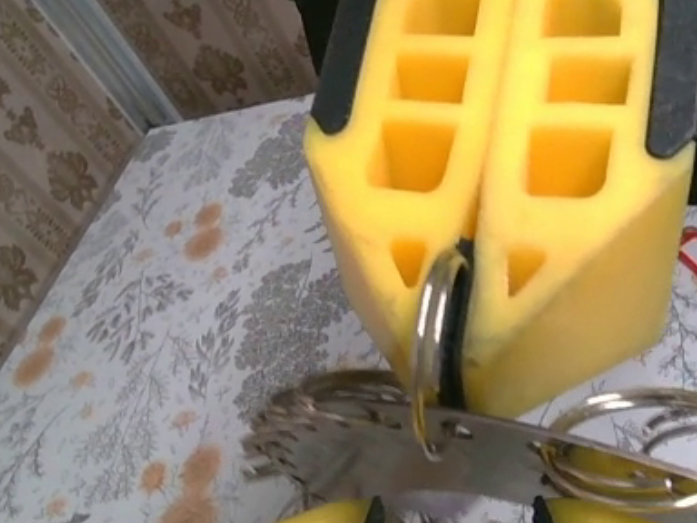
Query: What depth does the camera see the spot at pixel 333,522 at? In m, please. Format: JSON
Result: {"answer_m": 0.083}
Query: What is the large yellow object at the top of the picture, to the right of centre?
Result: It is a pair of gripper fingers with rectangular and triangular openings.
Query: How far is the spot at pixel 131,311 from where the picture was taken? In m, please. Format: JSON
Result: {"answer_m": 0.659}
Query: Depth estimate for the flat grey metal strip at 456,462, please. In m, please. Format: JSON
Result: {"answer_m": 0.090}
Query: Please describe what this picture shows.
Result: A yellow gripper holds a shiny ring attached to a flat grey metal strip with further rings, above a surface with a grey and orange plant pattern, with patterned beige and brown wallpaper behind it.
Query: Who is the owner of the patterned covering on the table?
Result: The photo cannot show who owns the patterned covering.
